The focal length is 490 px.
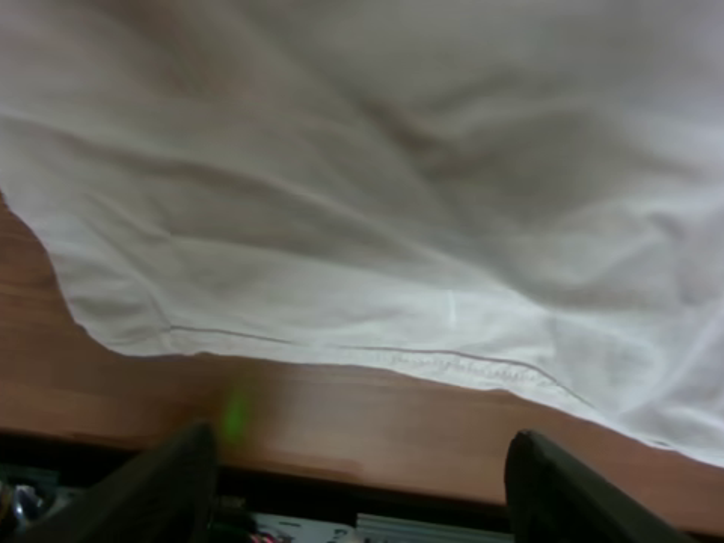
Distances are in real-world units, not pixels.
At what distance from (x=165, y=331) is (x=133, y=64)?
0.416 ft

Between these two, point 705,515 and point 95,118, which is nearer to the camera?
point 95,118

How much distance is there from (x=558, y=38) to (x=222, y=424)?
26.3cm

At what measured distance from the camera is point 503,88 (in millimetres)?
122

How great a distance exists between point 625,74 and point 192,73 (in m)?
0.11

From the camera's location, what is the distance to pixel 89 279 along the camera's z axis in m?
0.19

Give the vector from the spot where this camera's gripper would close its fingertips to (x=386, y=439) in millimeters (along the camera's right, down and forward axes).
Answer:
(15, 65, 193)

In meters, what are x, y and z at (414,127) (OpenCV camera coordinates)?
(0.014, -0.039, 0.132)

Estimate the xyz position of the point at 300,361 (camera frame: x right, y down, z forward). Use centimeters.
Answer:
(-2.8, 4.2, 22.9)

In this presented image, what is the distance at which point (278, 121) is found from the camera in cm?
13.4

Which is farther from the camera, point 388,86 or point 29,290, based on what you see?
point 29,290

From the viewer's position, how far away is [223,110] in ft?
0.44

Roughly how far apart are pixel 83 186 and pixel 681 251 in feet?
0.64

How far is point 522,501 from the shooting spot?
88mm

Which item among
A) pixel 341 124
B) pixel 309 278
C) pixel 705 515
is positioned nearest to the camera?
pixel 341 124

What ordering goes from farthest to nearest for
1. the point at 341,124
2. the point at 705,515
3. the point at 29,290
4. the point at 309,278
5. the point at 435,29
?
the point at 705,515, the point at 29,290, the point at 309,278, the point at 341,124, the point at 435,29

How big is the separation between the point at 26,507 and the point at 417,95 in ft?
1.30

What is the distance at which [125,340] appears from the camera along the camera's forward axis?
22.6cm

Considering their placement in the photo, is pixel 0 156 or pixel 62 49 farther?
pixel 0 156

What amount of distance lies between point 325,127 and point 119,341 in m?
0.16

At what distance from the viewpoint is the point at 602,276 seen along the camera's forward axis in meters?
0.17

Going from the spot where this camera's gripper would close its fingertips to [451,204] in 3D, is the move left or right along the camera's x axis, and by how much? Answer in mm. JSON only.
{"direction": "right", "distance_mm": 28}

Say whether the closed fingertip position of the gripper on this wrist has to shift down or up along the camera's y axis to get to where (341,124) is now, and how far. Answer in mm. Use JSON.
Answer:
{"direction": "up", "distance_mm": 74}

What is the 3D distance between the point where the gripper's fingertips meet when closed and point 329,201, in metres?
0.08

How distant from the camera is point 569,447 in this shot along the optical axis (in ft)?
0.91

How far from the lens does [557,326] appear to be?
18.9 centimetres

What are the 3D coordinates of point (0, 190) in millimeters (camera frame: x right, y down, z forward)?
(-120, -27, 162)
